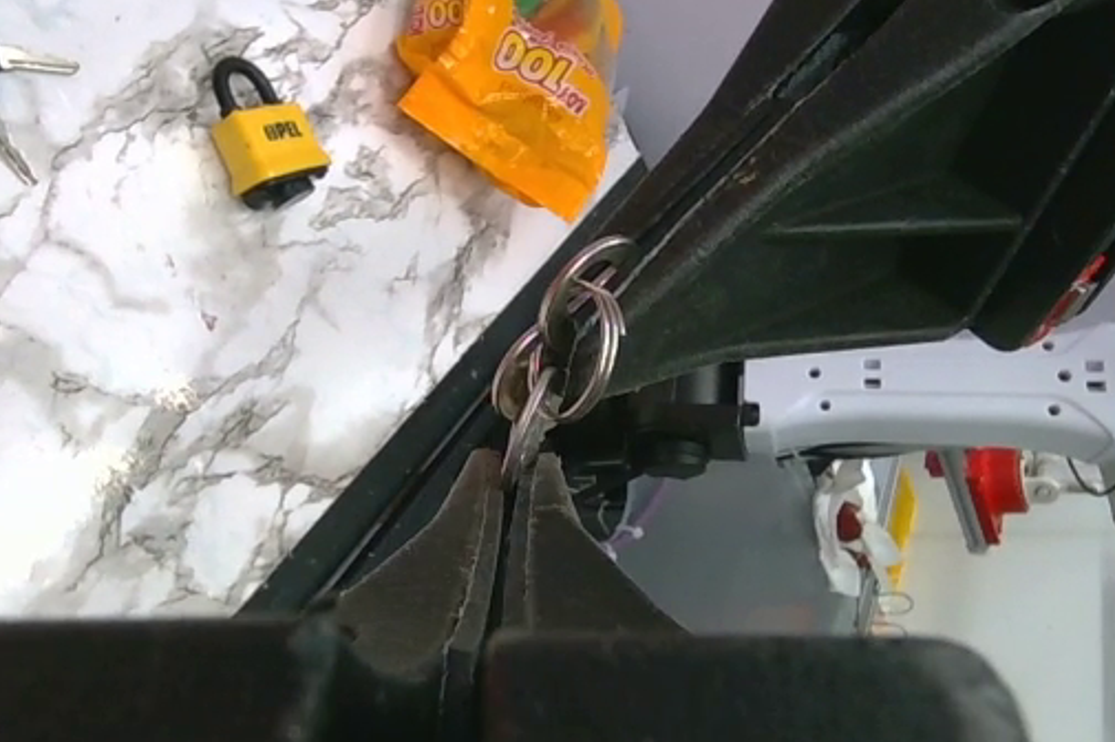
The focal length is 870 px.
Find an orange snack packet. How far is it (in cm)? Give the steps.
Location: (511, 38)
Edges: (415, 2), (612, 68)
Size in the image = sqrt((612 - 415)^2 + (68 - 2)^2) = 208 px
Physical size ≈ 12.8 cm
Distance from the camera = focal length * physical size / size in the image = 870 * 12.8 / 208 = 53.5 cm
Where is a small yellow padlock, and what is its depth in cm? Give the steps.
Location: (266, 142)
Edges: (220, 60), (292, 199)
Size in the image = sqrt((292 - 220)^2 + (199 - 60)^2) = 157 px
Physical size ≈ 7.2 cm
Distance from the camera = focal length * physical size / size in the image = 870 * 7.2 / 157 = 39.9 cm
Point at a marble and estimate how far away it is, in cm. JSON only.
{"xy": [118, 380], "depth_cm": 35.6}
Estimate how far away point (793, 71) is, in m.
0.124
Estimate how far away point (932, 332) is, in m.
0.153
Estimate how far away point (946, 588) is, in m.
2.620
